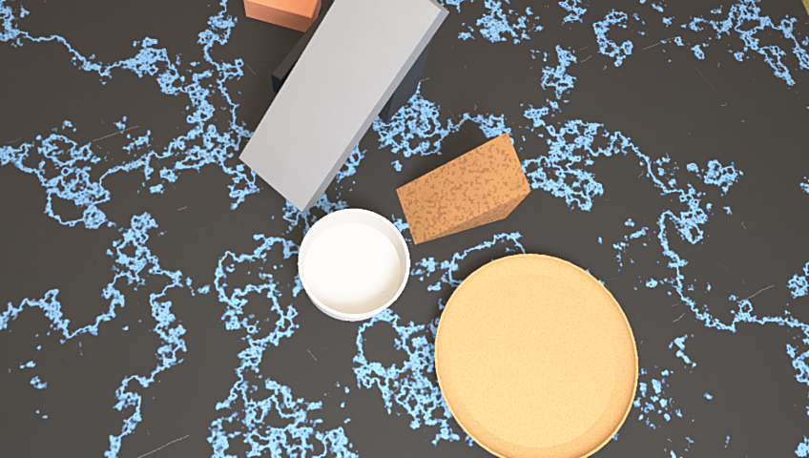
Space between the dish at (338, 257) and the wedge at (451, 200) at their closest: 0.7 inches
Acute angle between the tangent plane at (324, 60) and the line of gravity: 49 degrees
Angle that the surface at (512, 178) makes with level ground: 40 degrees
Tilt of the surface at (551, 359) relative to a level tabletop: 0 degrees
